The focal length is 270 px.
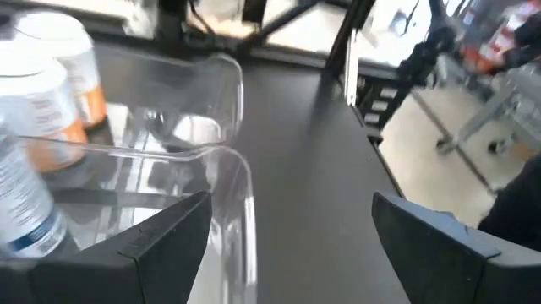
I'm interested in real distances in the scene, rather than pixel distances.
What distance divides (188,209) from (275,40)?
57.3 centimetres

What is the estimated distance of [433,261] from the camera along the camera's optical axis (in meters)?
0.075

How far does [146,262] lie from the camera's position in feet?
0.200

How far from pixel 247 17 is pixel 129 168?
0.398 m

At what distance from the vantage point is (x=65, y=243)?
25.0cm

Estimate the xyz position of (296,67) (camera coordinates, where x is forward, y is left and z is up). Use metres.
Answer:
(0.568, -0.049, 0.181)

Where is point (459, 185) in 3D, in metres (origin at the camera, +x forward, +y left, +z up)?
(1.883, -1.295, -0.208)

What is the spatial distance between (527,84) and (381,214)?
2150mm

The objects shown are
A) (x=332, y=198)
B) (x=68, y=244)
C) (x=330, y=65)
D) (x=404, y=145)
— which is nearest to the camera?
(x=68, y=244)

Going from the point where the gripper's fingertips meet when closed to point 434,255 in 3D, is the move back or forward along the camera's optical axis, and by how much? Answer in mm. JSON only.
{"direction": "back", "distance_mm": 35}

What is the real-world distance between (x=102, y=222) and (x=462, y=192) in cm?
215.8

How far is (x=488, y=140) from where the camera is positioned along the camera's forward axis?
2.348 m

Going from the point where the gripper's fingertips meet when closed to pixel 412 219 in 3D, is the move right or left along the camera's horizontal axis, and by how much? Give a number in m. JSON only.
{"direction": "right", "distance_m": 0.032}

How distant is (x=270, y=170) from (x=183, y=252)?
0.295 meters

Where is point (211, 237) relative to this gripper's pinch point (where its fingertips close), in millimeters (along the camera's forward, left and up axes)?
(182, 75, -69)

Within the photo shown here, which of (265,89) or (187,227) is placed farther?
(265,89)

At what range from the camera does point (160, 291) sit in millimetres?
67

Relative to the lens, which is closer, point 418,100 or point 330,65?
point 330,65

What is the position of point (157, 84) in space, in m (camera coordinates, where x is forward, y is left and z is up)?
(0.422, 0.178, 0.110)

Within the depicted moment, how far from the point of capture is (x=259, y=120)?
43.4 centimetres

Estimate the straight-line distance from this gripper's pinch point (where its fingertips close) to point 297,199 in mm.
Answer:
248

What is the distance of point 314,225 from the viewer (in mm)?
337

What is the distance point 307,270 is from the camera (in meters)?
0.297

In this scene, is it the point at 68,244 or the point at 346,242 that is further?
the point at 346,242

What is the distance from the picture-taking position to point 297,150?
41.2 centimetres

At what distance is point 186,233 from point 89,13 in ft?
1.832

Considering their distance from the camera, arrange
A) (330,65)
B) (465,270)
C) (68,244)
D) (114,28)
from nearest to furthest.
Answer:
(465,270) → (68,244) → (114,28) → (330,65)
